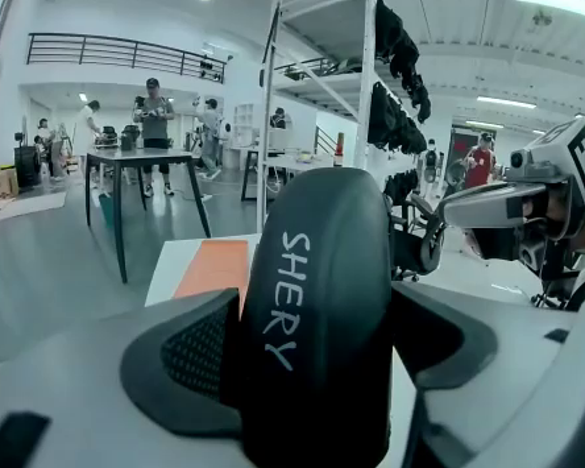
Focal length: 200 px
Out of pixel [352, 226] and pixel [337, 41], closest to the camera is pixel [352, 226].
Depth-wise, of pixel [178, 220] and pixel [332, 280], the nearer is pixel [332, 280].
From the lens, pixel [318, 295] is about 9.9 cm away.
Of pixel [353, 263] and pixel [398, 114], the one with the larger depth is pixel [398, 114].
